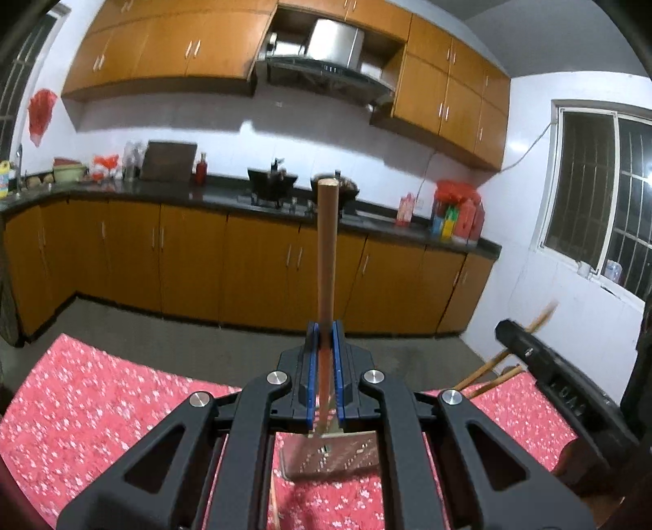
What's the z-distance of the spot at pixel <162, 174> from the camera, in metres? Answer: 1.42
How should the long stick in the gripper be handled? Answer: Keep a steady grip on it and move it slowly so it doesn't slip or knock anything.
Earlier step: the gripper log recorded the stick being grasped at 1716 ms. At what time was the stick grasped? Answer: 1716 ms
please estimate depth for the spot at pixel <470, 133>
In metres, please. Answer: 1.48
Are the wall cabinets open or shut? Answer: The wall cabinets are shut.
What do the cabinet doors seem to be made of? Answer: They seem to be made of brown wood or a wood-look laminate.
